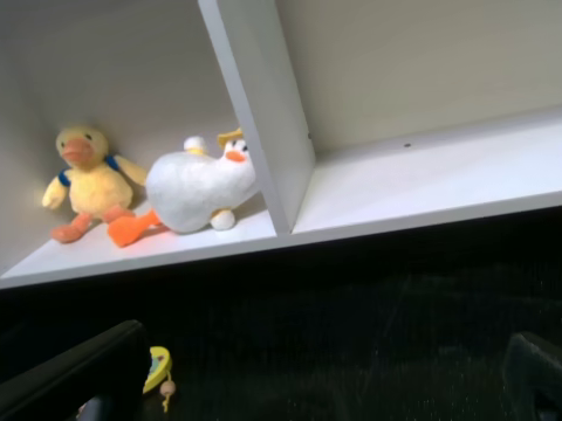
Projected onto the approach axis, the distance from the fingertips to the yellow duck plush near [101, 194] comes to 31 cm.
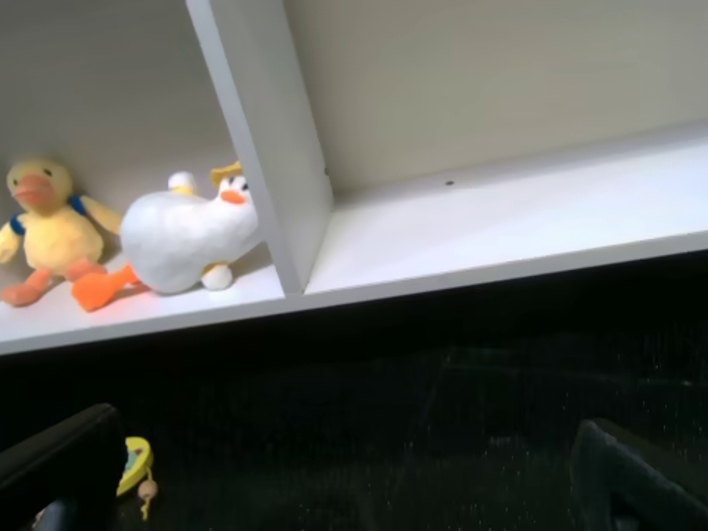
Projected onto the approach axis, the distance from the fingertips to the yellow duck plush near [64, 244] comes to 31 cm.
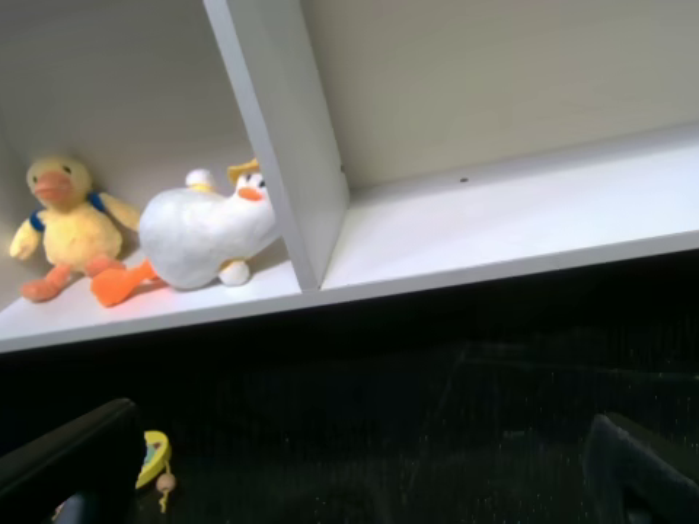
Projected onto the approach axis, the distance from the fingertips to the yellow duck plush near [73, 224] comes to 32 cm.
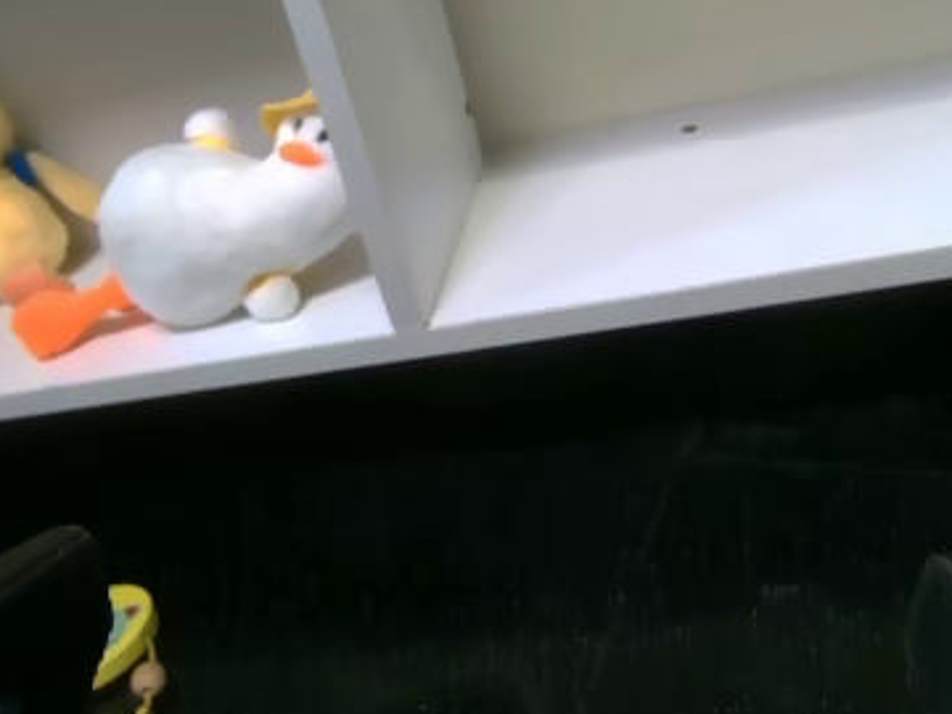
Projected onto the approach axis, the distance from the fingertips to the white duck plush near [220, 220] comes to 24 cm.
